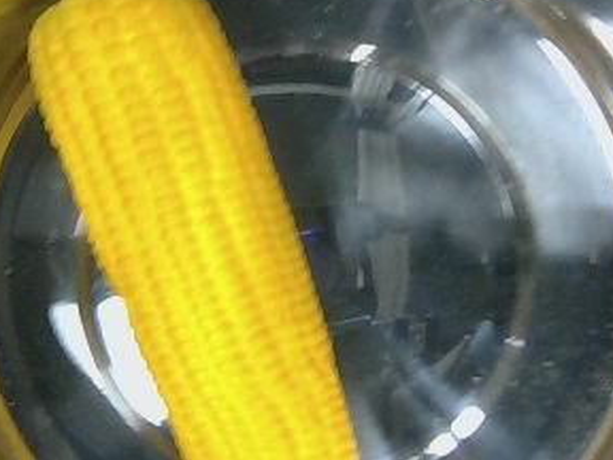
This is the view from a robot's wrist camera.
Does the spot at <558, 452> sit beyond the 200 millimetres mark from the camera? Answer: Yes.
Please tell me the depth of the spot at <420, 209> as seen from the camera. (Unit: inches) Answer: 12.0 inches.
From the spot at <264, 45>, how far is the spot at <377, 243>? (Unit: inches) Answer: 2.7 inches.
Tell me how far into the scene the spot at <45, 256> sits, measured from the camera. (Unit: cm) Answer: 28.9 centimetres.
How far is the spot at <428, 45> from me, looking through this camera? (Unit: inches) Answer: 11.6 inches.
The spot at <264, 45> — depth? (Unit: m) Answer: 0.297 metres.
